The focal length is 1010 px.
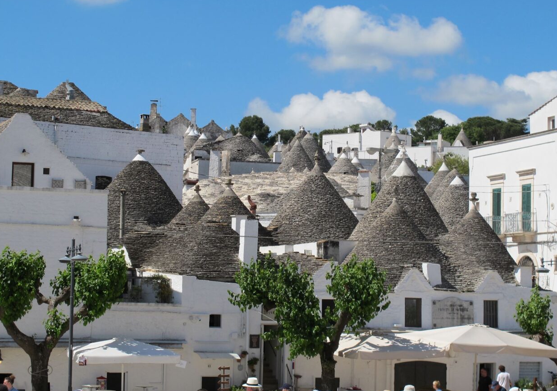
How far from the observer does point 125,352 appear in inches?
951

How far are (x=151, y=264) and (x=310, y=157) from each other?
47.1 meters

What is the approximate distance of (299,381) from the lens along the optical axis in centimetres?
2868

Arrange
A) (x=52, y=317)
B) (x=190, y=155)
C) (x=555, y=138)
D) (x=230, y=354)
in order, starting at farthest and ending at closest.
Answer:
(x=190, y=155) → (x=555, y=138) → (x=230, y=354) → (x=52, y=317)

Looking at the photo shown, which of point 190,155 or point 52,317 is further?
point 190,155

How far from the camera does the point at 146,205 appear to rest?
37.3 meters

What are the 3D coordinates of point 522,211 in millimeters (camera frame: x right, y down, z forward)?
(9143, 609, 37976)

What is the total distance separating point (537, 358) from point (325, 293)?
6.66 meters

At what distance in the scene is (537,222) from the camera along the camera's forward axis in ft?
122

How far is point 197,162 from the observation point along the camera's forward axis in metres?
67.1

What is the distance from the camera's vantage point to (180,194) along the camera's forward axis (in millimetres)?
46746

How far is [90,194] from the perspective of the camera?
90.7 feet

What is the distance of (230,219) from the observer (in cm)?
3422

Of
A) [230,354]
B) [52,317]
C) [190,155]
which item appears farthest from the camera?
[190,155]

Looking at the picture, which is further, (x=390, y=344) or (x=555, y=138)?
(x=555, y=138)

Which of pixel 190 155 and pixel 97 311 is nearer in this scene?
pixel 97 311

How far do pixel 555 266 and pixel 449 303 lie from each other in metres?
6.72

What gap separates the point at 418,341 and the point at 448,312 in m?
4.12

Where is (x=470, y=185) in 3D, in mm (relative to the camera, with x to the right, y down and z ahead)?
(7969, -430, 41945)

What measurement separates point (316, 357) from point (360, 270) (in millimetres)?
3935

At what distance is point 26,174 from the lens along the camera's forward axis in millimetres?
31134

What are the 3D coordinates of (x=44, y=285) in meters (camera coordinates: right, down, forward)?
(-6.22, 2.40, 26.88)

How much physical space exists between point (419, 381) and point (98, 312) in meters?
10.2
